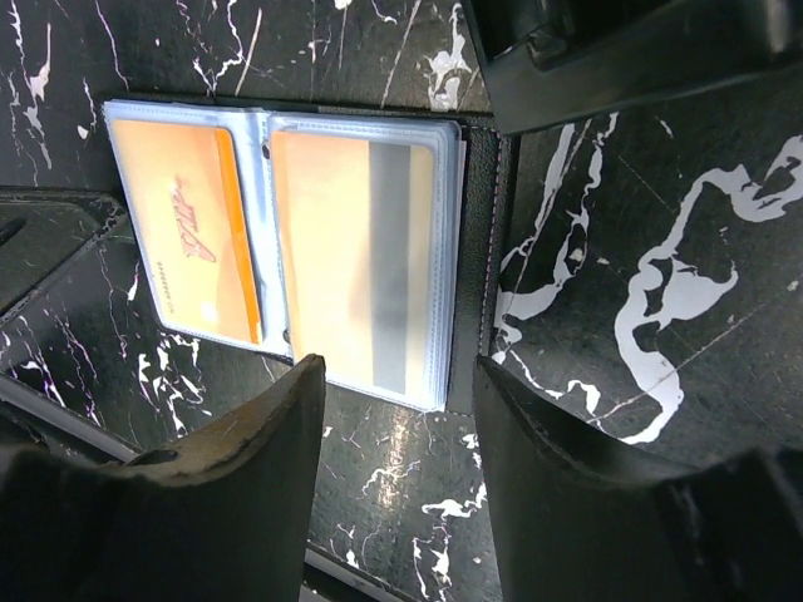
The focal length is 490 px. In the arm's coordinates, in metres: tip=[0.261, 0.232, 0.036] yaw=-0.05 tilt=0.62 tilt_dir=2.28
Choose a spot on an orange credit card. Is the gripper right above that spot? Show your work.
Orange credit card: pixel (180, 168)
Where the gripper would land: (425, 343)
Gap right in the image ≈ -0.097 m
Gap up in the image ≈ 0.051 m
Image right, in the arm's axes = (cos(yaw), sin(yaw)) = (cos(-0.05), sin(-0.05)) = (0.999, -0.050)
Image up, in the arm's axes = (-sin(yaw), cos(yaw)) = (0.050, 0.999)
Move = gap right × image right + gap up × image up = -0.097 × (0.999, -0.050) + 0.051 × (0.050, 0.999) = (-0.094, 0.056) m
Goal = tip + move = (0.261, 0.232) + (-0.094, 0.056) = (0.167, 0.288) m
Distance to move = √((-0.094)² + 0.056²) = 0.109 m
Lined up (within 0.02 m)? 0.109 ≥ 0.02, so no
